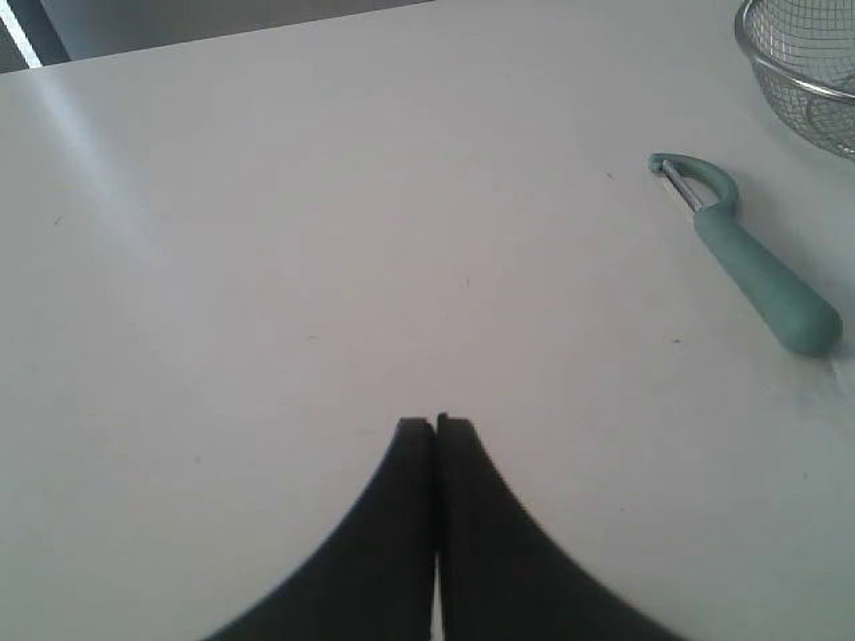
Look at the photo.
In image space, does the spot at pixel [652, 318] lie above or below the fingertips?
Above
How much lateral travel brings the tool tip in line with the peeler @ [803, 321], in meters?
Right 0.155 meters
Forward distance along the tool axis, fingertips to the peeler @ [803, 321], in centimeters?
Approximately 15.2 centimeters
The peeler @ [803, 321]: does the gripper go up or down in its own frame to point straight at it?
Down
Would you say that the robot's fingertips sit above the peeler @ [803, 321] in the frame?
No
